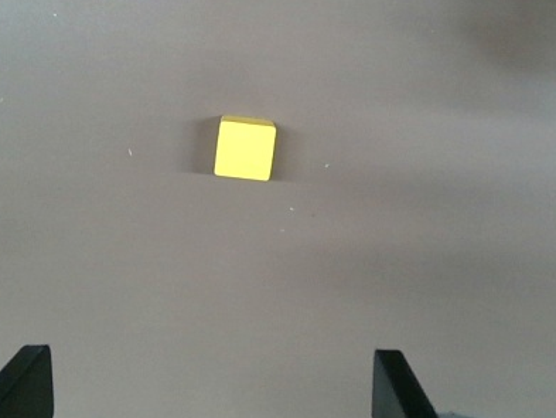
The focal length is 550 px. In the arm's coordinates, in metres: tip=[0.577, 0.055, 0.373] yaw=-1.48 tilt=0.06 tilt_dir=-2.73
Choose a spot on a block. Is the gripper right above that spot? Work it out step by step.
Block: at (245, 149)
Where the gripper would land: (230, 166)
Gap right in the picture ≈ 0.013 m
Gap up in the picture ≈ 0.015 m
Picture right, in the arm's axes = (cos(yaw), sin(yaw)) = (cos(-1.48), sin(-1.48)) = (0.091, -0.996)
Picture up, in the arm's axes = (-sin(yaw), cos(yaw)) = (0.996, 0.091)
Move = gap right × picture right + gap up × picture up = 0.013 × (0.091, -0.996) + 0.015 × (0.996, 0.091) = (0.016, -0.012) m
Target = tip + move = (0.577, 0.055) + (0.016, -0.012) = (0.593, 0.043) m
Distance to move = √(0.016² + (-0.012)²) = 0.02000 m
Lined up (within 0.02 m)? 0.02000 ≥ 0.02, so no
